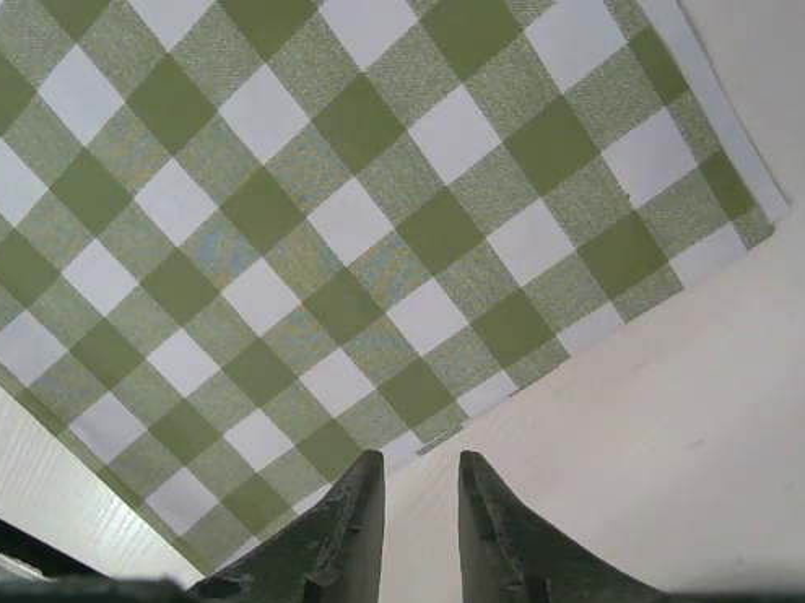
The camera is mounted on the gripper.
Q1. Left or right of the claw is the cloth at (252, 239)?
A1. left

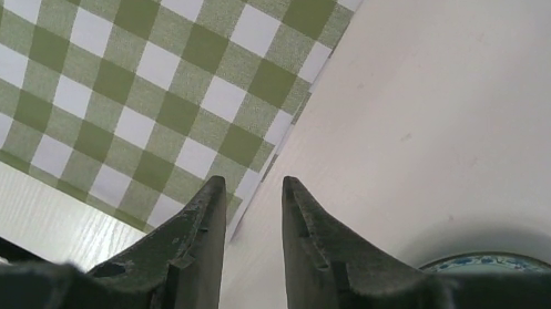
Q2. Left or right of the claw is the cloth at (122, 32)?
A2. left

